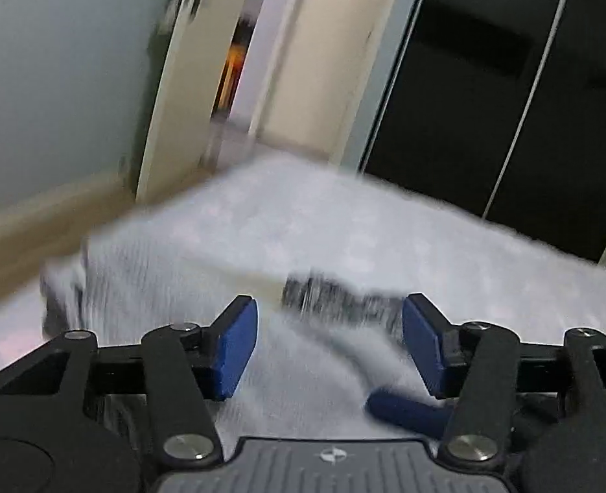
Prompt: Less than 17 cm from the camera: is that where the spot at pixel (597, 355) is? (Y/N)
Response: Y

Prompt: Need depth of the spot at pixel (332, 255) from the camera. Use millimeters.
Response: Depth: 976 mm.

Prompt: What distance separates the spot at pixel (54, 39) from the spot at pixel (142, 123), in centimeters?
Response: ~76.7 cm

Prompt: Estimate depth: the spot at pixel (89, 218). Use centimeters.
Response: I'd estimate 168.9 cm.

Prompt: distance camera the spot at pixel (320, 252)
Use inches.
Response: I'd estimate 38.1 in.

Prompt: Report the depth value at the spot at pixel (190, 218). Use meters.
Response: 0.916 m from the camera.

